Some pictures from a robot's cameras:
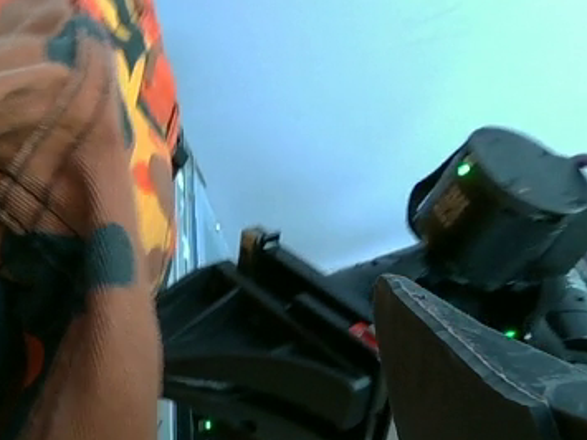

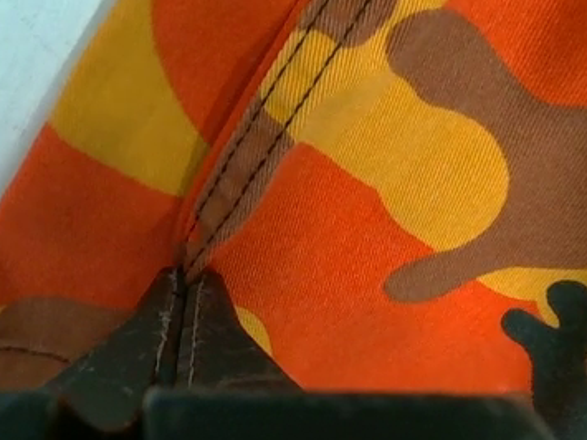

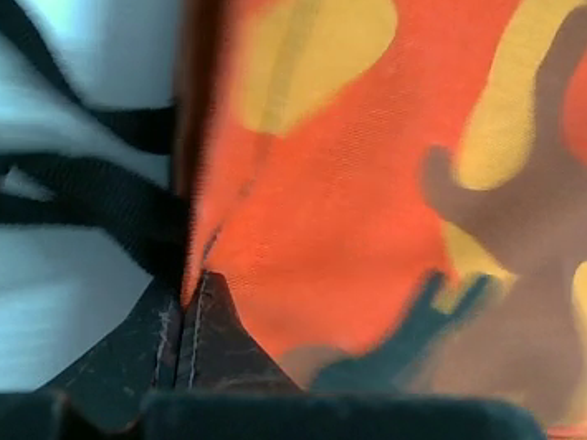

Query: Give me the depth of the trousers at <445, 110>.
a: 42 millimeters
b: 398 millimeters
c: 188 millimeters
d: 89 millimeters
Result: c: 188 millimeters
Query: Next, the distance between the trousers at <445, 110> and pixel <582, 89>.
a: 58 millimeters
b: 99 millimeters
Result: a: 58 millimeters
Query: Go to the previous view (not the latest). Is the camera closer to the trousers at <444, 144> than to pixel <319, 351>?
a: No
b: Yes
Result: b: Yes
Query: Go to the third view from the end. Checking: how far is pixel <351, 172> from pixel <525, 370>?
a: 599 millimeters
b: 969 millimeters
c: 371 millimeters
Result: a: 599 millimeters
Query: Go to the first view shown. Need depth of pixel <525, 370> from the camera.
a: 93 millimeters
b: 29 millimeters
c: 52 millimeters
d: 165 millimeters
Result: a: 93 millimeters
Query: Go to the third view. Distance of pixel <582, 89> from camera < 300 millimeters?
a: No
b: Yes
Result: b: Yes
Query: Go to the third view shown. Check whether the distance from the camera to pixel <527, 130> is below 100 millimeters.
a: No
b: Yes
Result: a: No
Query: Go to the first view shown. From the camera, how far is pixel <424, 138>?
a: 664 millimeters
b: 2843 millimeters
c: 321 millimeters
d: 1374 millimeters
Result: a: 664 millimeters
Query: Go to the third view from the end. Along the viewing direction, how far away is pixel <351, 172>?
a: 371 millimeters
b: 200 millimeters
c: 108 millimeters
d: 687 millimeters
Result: d: 687 millimeters
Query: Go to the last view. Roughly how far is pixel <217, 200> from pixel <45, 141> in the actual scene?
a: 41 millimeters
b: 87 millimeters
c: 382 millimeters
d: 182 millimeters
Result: a: 41 millimeters
